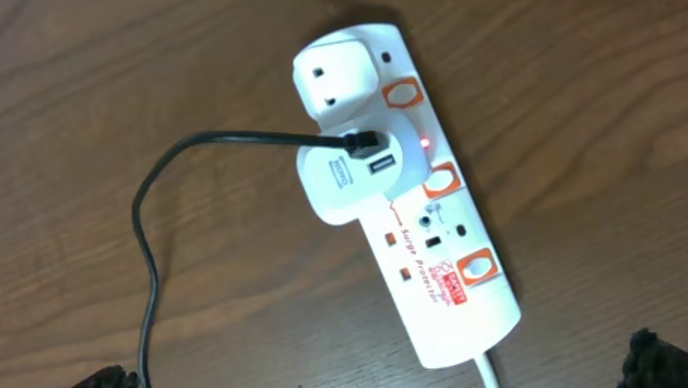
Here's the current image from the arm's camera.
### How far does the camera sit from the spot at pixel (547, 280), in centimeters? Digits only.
29.1

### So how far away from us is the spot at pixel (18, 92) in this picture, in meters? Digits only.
0.374

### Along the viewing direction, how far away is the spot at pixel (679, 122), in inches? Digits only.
10.8

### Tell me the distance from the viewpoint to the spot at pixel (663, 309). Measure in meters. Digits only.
0.276

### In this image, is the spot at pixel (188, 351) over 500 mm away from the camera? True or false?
false

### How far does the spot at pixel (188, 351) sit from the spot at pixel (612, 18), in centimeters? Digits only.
34.8

